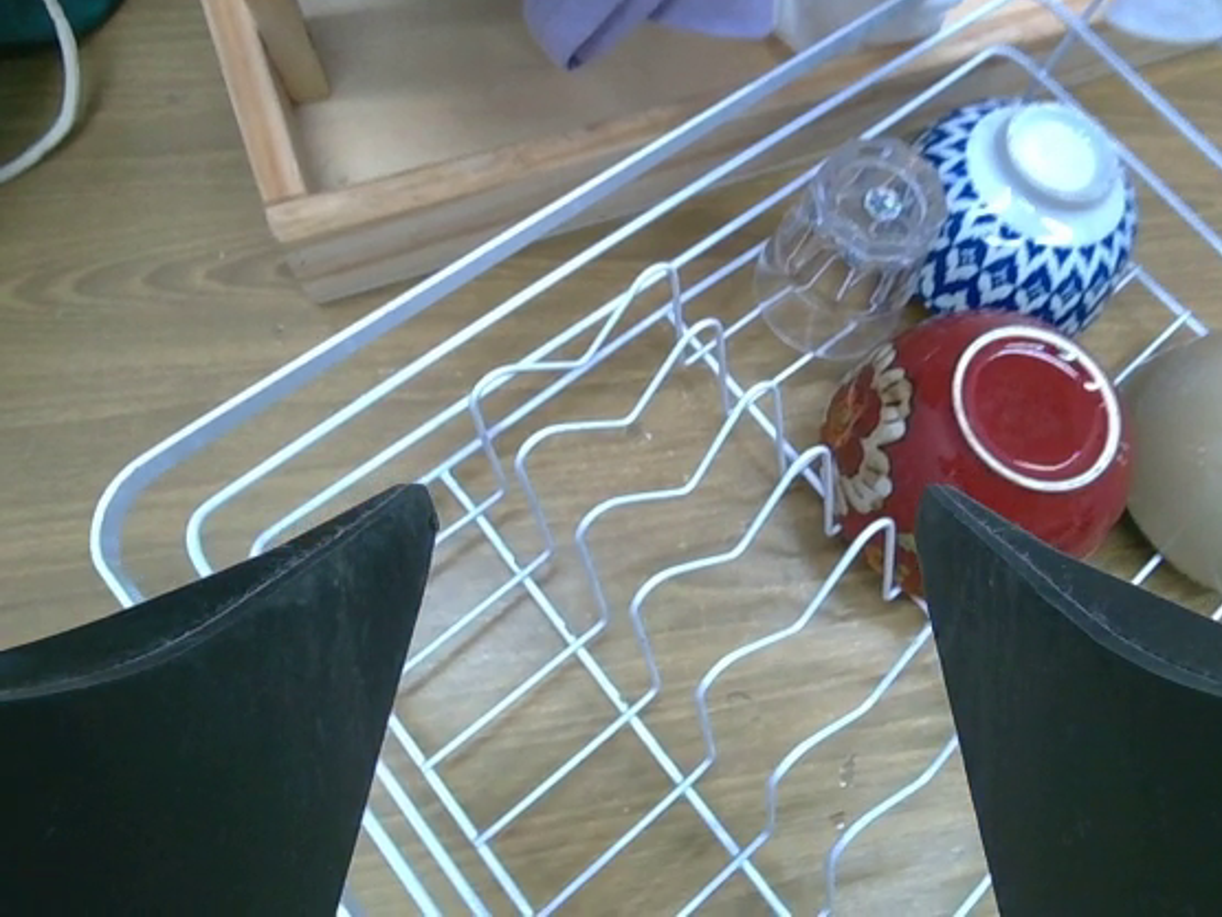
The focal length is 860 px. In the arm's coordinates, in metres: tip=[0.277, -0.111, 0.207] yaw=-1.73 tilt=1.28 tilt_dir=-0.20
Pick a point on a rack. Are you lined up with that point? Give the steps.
Rack: pixel (667, 706)
Where the gripper would land if lowered vertically: (619, 644)
Offset right in the image ≈ 0.019 m
Offset up in the image ≈ -0.022 m
Image right, in the arm's axes = (cos(yaw), sin(yaw)) = (cos(-1.73), sin(-1.73)) = (-0.159, -0.987)
Image up, in the arm's axes = (-sin(yaw), cos(yaw)) = (0.987, -0.159)
Move = offset right × image right + offset up × image up = 0.019 × (-0.159, -0.987) + (-0.022) × (0.987, -0.159) = (-0.025, -0.015) m
Target = tip + move = (0.277, -0.111) + (-0.025, -0.015) = (0.252, -0.126) m
Distance to move = √((-0.025)² + (-0.015)²) = 0.029 m
Lined up (within 0.02 m)? 0.029 ≥ 0.02, so no
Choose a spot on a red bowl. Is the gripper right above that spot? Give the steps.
Red bowl: pixel (990, 405)
Where the gripper would land if lowered vertically: (619, 644)
Offset right in the image ≈ 0.115 m
Offset up in the image ≈ 0.067 m
Image right, in the arm's axes = (cos(yaw), sin(yaw)) = (cos(-1.73), sin(-1.73)) = (-0.159, -0.987)
Image up, in the arm's axes = (-sin(yaw), cos(yaw)) = (0.987, -0.159)
Move = offset right × image right + offset up × image up = 0.115 × (-0.159, -0.987) + 0.067 × (0.987, -0.159) = (0.048, -0.124) m
Target = tip + move = (0.277, -0.111) + (0.048, -0.124) = (0.325, -0.235) m
Distance to move = √(0.048² + (-0.124)²) = 0.133 m
Lined up (within 0.02 m)? 0.133 ≥ 0.02, so no
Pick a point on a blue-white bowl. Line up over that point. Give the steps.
Blue-white bowl: pixel (1038, 234)
Where the gripper would land if lowered vertically: (619, 644)
Offset right in the image ≈ 0.154 m
Offset up in the image ≈ 0.149 m
Image right, in the arm's axes = (cos(yaw), sin(yaw)) = (cos(-1.73), sin(-1.73)) = (-0.159, -0.987)
Image up, in the arm's axes = (-sin(yaw), cos(yaw)) = (0.987, -0.159)
Move = offset right × image right + offset up × image up = 0.154 × (-0.159, -0.987) + 0.149 × (0.987, -0.159) = (0.123, -0.176) m
Target = tip + move = (0.277, -0.111) + (0.123, -0.176) = (0.400, -0.287) m
Distance to move = √(0.123² + (-0.176)²) = 0.215 m
Lined up to begin with (within 0.02 m)? 0.215 ≥ 0.02, so no
